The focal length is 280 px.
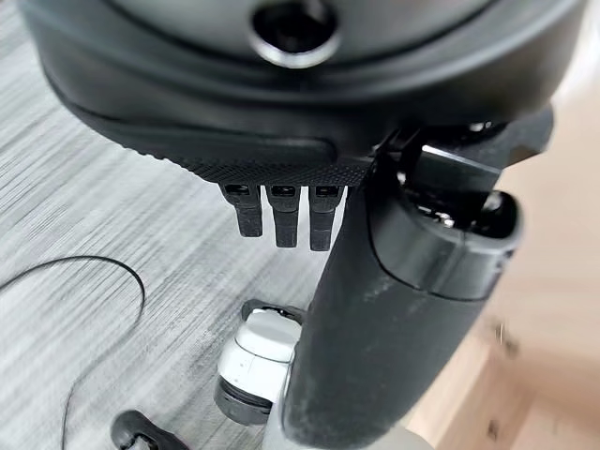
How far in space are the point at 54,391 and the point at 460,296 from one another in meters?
0.742

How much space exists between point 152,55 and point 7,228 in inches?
28.46

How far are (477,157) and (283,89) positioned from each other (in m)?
0.036

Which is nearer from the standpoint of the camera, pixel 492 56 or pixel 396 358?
pixel 492 56

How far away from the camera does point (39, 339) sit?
52.1cm

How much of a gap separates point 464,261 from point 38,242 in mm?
731

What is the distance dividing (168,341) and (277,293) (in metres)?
0.239

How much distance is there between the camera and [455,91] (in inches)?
1.72

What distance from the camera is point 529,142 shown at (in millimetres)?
53

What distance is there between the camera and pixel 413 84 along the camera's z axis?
4.4 cm

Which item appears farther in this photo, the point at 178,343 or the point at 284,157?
the point at 178,343

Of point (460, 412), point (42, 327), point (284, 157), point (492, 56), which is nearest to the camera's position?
point (492, 56)

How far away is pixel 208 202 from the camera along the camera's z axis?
0.629 meters

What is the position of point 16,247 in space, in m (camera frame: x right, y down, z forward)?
(-0.554, 0.023, 0.521)

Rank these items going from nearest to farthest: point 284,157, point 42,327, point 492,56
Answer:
point 492,56 < point 284,157 < point 42,327

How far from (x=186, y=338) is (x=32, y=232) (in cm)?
35.2

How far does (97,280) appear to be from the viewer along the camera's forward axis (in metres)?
0.556

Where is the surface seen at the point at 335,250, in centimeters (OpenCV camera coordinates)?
(0.5, 0.4, 6.9)

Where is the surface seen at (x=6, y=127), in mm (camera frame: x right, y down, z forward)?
(-593, -208, 532)

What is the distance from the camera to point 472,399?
68.3 cm

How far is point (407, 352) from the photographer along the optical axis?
2.45 inches

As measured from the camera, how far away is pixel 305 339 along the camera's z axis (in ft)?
0.246
